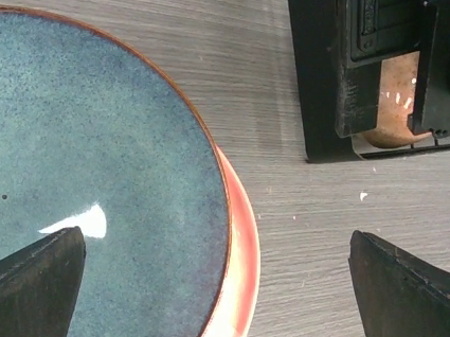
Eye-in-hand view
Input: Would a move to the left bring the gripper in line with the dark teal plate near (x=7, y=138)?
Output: Yes.
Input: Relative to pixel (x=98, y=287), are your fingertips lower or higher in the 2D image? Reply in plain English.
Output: The fingertips are higher in the 2D image.
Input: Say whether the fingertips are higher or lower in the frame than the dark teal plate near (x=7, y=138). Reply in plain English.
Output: The fingertips are lower in the frame.
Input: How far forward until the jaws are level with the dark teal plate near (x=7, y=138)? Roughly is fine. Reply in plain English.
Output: Roughly 8 centimeters.
